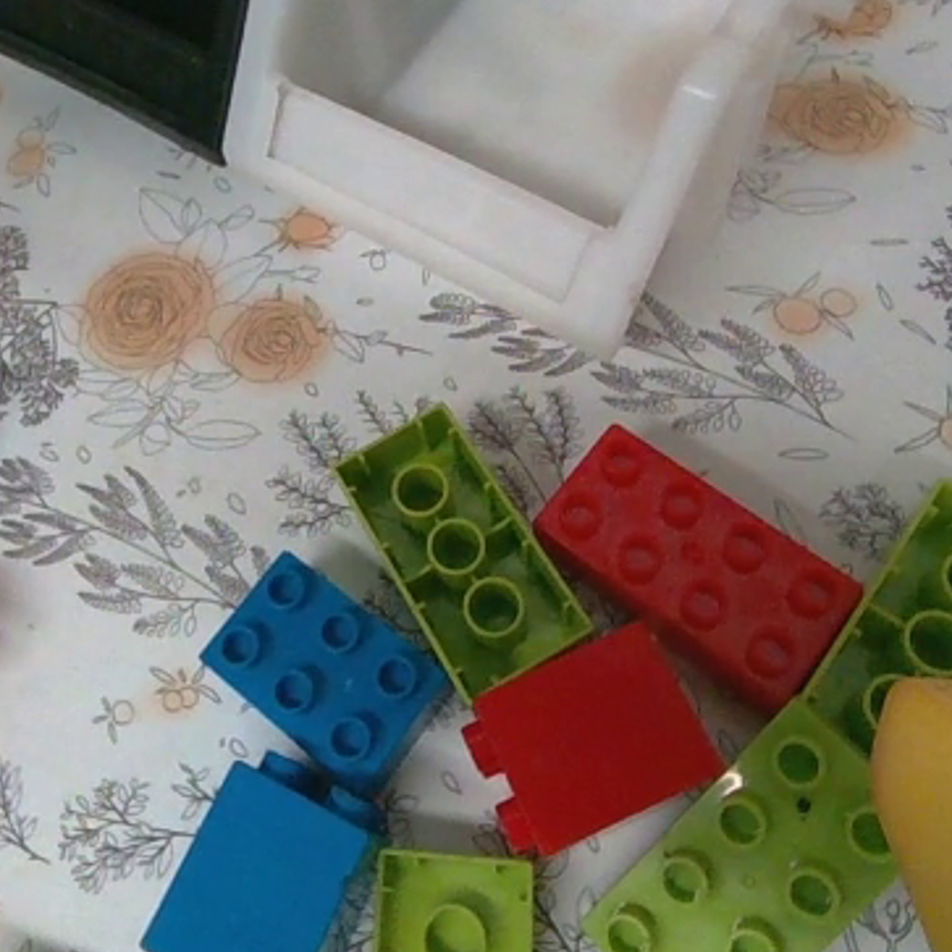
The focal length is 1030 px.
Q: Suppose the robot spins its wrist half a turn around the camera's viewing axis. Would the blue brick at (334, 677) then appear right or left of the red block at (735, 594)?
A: Right.
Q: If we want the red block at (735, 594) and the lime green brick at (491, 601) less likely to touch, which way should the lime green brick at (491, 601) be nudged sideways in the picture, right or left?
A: Left.
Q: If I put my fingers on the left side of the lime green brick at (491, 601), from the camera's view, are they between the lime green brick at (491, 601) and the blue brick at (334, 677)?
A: Yes.
